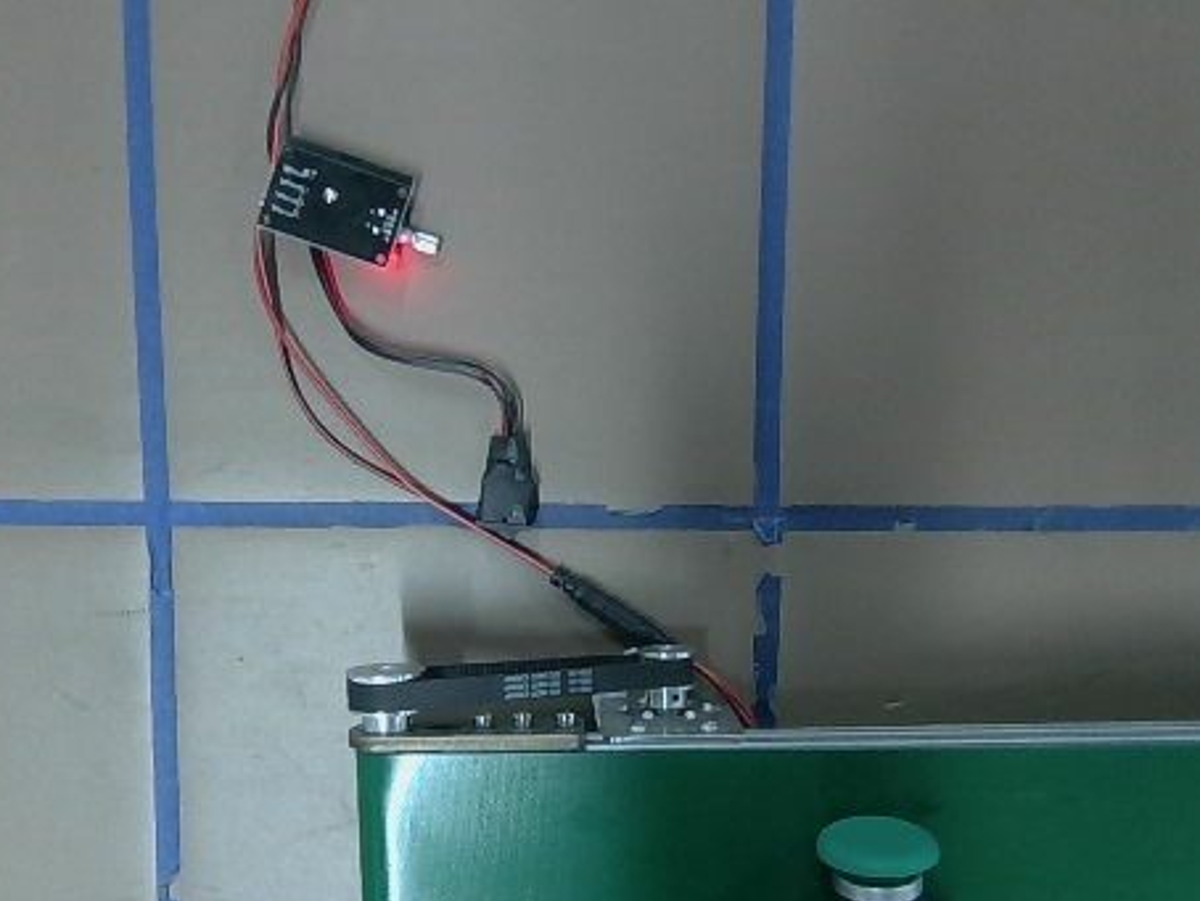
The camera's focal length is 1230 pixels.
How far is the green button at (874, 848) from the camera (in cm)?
40.3
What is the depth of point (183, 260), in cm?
47.2
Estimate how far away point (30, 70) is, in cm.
46.4
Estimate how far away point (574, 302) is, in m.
0.470
